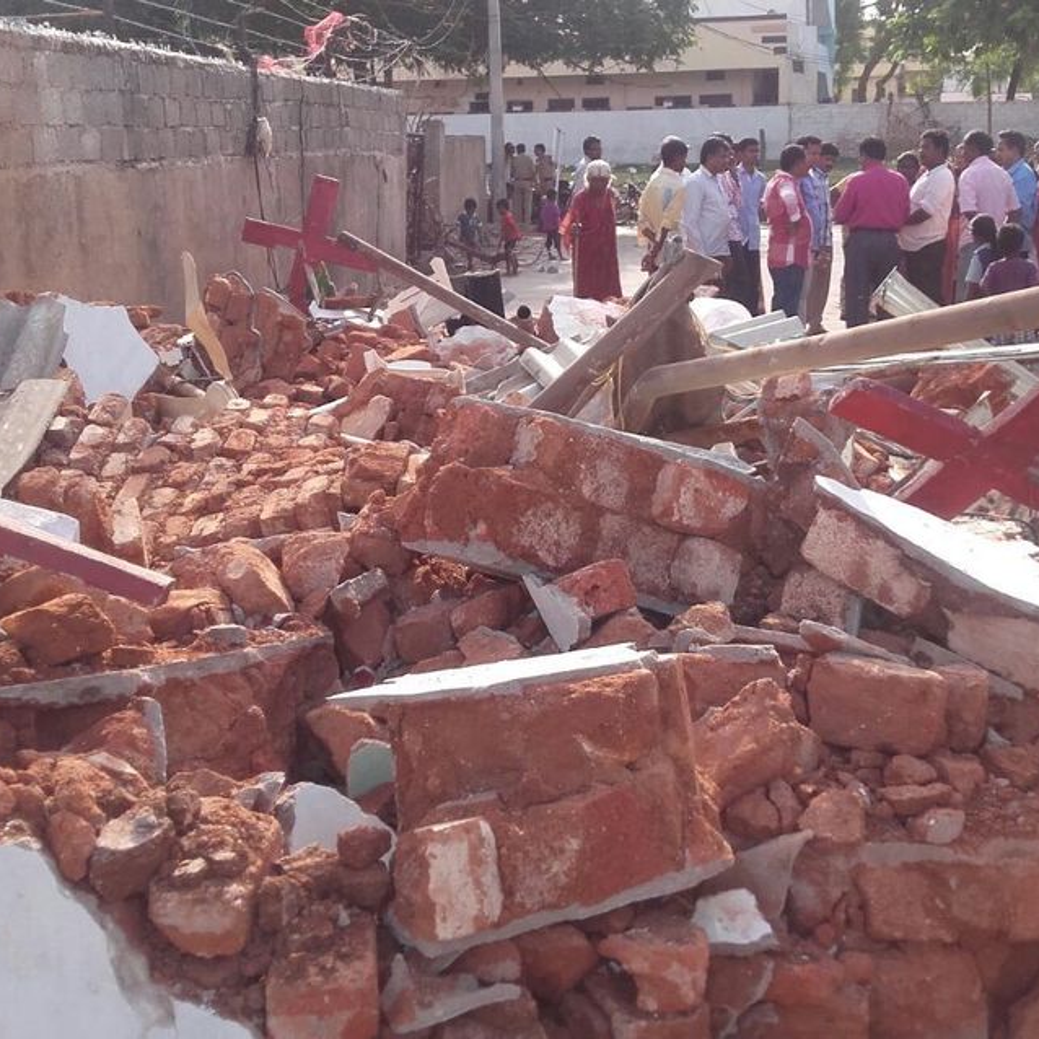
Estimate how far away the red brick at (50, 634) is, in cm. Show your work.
Edge pixels: (17, 648), (108, 616)
Physical span ≈ 21.8 cm
Span in pixels = √((108 − 17)² + (648 − 616)²) = 96 px
Focal length ≈ 1390 px
Distance from the camera = focal length × physical span ÷ span in pixels = 1390 × 21.8 ÷ 96 = 315.6 cm
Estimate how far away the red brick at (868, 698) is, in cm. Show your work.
Edge pixels: (805, 697), (946, 712)
Physical span ≈ 30.5 cm
Span in pixels = √((946 − 805)² + (712 − 697)²) = 142 px
Distance from the camera = focal length × physical span ÷ span in pixels = 1390 × 30.5 ÷ 142 = 298.6 cm
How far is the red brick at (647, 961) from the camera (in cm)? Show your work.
Edge pixels: (598, 952), (710, 952)
Physical span ≈ 19.8 cm
Span in pixels = 710 − 598 = 112 px
Distance from the camera = focal length × physical span ÷ span in pixels = 1390 × 19.8 ÷ 112 = 245.7 cm
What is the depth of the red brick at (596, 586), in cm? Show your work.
Edge pixels: (560, 591), (627, 565)
Physical span ≈ 17.8 cm
Span in pixels = √((627 − 560)² + (591 − 565)²) = 72 px
Distance from the camera = focal length × physical span ÷ span in pixels = 1390 × 17.8 ÷ 72 = 343.6 cm
